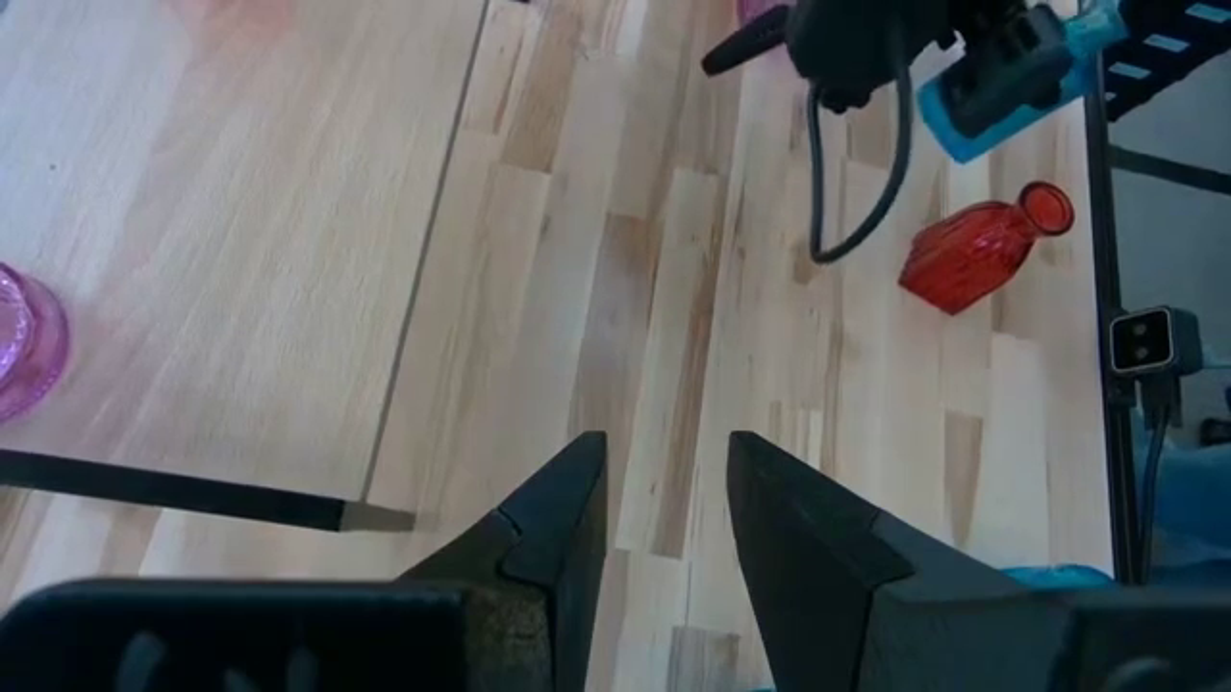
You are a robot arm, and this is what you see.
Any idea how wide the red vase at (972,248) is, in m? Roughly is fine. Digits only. 0.06
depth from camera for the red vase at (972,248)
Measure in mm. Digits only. 424
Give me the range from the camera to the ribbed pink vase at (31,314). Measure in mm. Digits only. 225
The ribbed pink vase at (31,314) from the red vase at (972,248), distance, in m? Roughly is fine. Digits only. 0.50
